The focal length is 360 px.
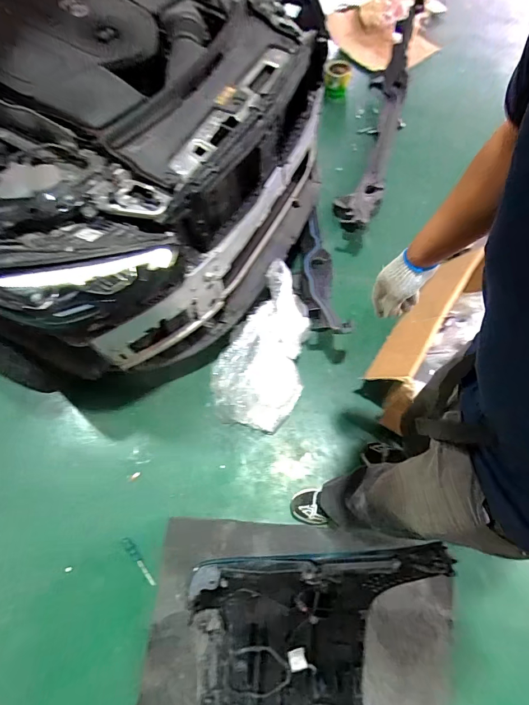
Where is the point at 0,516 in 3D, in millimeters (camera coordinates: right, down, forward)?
(-953, 592, 1313)

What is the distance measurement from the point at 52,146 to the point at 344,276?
3.767 ft

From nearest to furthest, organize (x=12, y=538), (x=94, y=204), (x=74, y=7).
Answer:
(x=94, y=204) < (x=74, y=7) < (x=12, y=538)

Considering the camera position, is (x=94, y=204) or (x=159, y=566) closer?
(x=94, y=204)

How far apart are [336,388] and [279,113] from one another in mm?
956

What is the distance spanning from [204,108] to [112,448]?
47.28 inches

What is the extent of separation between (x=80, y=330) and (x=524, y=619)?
155.4cm

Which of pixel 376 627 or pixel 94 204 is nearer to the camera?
pixel 94 204

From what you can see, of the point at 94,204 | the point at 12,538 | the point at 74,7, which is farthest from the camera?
the point at 12,538

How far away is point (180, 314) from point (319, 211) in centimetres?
98.3

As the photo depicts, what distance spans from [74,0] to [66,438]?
4.733 feet

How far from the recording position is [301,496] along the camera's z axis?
122.7 cm

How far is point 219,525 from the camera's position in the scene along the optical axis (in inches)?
48.96

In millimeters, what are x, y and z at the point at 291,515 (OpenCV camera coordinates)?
(94, 566, 1259)

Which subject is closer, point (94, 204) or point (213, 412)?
point (94, 204)

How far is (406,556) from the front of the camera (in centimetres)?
74.0

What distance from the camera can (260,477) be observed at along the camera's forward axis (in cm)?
131.1

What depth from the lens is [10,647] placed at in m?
1.15

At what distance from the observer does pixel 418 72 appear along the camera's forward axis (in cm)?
207.4

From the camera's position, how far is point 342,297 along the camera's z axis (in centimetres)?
155.9

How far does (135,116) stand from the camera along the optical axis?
36.46 inches

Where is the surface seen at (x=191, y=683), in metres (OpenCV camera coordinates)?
(-0.219, 0.999, 1.095)

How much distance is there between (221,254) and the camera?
3.720 feet
